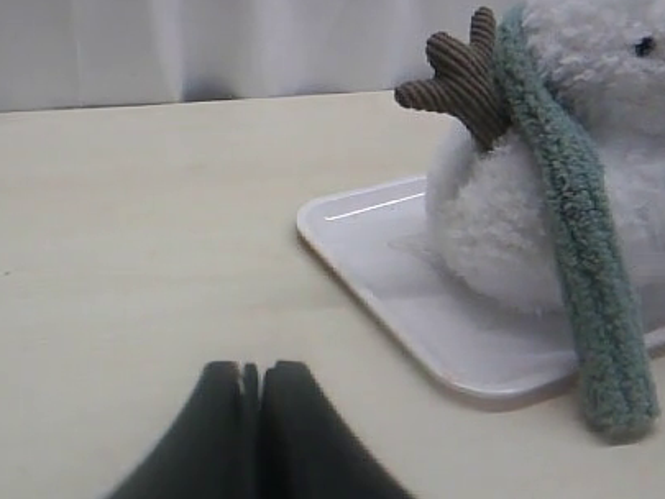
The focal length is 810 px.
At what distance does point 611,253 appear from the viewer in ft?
1.142

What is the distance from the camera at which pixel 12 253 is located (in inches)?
19.12

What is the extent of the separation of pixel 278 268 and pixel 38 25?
0.319m

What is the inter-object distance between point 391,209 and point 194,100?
0.835ft

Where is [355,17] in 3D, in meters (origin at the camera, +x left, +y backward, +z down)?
(-0.019, -0.675, -0.193)

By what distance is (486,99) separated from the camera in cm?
37.0

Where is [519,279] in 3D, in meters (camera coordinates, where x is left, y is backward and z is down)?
(-0.087, -0.386, 0.014)

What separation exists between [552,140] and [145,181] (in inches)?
12.22

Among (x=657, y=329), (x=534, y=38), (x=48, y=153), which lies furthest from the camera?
(x=48, y=153)

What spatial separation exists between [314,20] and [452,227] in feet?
1.085

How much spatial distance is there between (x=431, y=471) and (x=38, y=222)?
0.309 metres

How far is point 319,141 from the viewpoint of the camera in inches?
24.53

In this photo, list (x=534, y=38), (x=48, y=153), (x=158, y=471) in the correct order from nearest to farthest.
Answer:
(x=158, y=471), (x=534, y=38), (x=48, y=153)

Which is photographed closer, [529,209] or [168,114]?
[529,209]

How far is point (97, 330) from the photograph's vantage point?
423 millimetres

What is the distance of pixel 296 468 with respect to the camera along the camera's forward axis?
86 mm

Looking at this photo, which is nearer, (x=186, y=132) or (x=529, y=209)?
(x=529, y=209)

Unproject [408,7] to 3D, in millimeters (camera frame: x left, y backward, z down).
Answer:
(-62, -678, -201)

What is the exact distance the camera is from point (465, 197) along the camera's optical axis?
393 mm

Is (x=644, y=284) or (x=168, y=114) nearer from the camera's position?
(x=644, y=284)

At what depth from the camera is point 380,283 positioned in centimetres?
45.2

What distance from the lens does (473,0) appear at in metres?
0.682

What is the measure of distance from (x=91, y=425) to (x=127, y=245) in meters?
0.154
